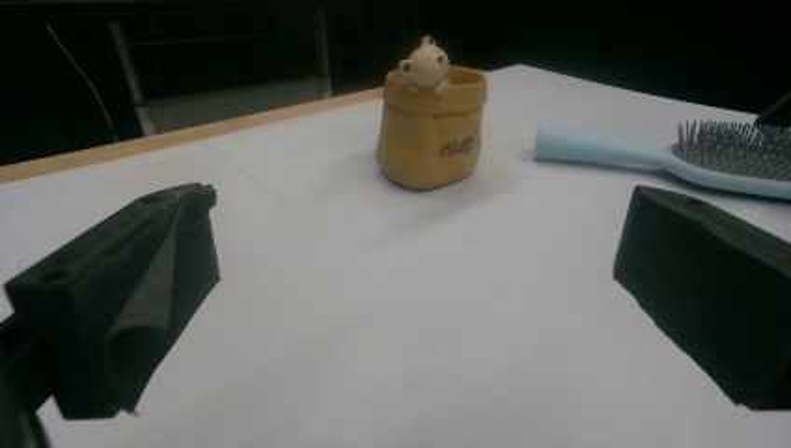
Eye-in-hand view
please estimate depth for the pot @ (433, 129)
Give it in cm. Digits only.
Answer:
28.0
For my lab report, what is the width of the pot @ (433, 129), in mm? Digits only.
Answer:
73
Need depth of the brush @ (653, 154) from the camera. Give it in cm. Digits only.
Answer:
32.8
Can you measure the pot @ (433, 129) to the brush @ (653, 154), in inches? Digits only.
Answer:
7.5
